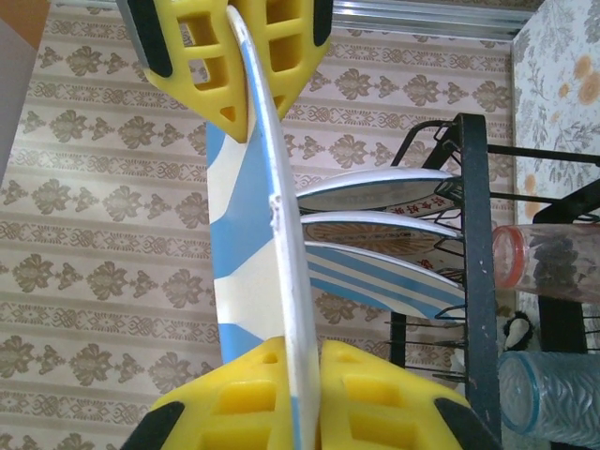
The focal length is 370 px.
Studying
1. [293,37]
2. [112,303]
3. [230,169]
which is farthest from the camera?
[112,303]

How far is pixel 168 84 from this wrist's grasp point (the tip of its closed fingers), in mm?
83

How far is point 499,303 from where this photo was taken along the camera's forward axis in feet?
2.063

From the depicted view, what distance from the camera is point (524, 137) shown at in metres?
0.618

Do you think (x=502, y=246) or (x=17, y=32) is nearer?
(x=502, y=246)

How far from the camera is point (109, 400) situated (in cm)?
60.5

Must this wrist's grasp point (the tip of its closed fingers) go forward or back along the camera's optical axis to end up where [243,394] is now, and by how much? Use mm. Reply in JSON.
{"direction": "back", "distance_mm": 21}

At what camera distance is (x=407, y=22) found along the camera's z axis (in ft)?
2.343

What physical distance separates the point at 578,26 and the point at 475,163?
1.451 ft

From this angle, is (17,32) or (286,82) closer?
(286,82)

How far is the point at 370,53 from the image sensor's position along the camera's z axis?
0.728m

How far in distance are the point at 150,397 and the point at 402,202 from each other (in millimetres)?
552

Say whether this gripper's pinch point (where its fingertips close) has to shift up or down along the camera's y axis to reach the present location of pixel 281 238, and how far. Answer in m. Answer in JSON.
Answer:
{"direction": "up", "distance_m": 0.032}

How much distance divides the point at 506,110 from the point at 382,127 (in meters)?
0.246

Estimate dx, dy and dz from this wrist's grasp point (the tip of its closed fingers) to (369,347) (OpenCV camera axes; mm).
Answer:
(111, 173, 526)

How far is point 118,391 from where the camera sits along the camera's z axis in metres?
0.607

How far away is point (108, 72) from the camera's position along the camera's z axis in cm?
72.3

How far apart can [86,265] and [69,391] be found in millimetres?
211

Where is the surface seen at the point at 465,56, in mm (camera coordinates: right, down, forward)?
(325, -338, 725)

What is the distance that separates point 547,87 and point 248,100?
630mm

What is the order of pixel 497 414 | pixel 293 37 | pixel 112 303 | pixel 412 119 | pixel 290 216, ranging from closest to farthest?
pixel 290 216 < pixel 293 37 < pixel 497 414 < pixel 112 303 < pixel 412 119

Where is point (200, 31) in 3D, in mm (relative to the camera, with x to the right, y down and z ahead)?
(-28, -54, 100)

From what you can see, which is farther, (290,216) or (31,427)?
(31,427)

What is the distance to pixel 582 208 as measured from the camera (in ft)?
1.351

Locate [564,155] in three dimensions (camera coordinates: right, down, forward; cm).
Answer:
(22.6, -6.1, 31.2)

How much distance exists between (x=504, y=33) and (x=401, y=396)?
2.814ft

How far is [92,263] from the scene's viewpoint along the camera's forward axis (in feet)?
2.128
